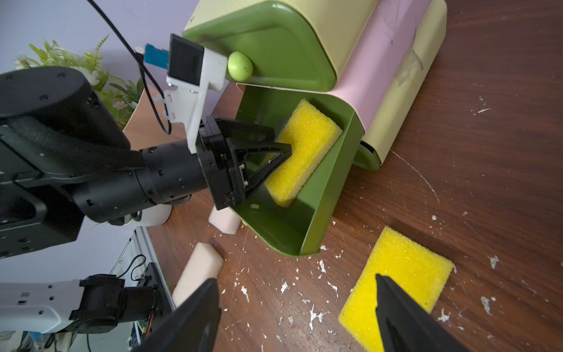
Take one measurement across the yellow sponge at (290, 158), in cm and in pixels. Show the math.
True span ≈ 11.8 cm
Edge pixels: (268, 190), (323, 114)
Span in pixels = √((323 - 268)² + (190 - 114)²) = 94 px
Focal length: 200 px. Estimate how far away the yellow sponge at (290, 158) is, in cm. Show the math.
Distance = focal length · true span / span in pixels = 200 · 11.8 / 94 = 25.1 cm
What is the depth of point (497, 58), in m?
0.246
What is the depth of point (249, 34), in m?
0.156
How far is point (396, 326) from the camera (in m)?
0.075
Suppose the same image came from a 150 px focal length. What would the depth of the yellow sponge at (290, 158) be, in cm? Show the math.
Distance = focal length · true span / span in pixels = 150 · 11.8 / 94 = 18.8 cm
